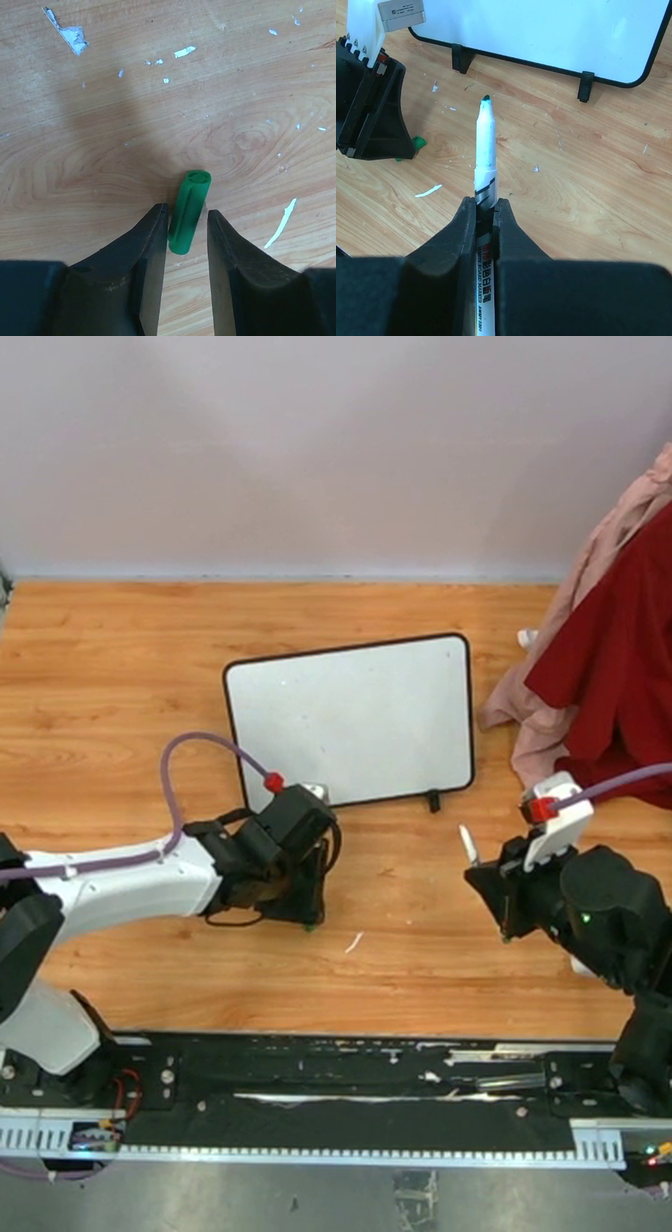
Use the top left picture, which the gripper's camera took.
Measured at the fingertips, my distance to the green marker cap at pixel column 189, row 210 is 0.006m.
